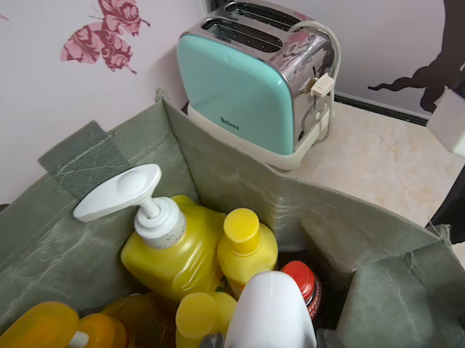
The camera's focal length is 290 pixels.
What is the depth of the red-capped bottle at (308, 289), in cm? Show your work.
True span ≈ 4.8 cm
Edges: (291, 261), (319, 306)
Span in the image = sqrt((319 - 291)^2 + (306 - 261)^2) = 53 px
Depth = focal length * true span / span in the image = 290 * 4.8 / 53 = 26.3 cm
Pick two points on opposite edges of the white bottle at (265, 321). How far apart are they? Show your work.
True span ≈ 2.6 cm
Edges: (230, 322), (310, 320)
Span in the image = sqrt((310 - 230)^2 + (322 - 320)^2) = 80 px
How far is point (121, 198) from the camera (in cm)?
17.7
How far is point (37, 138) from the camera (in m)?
0.43
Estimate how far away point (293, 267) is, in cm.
24.1
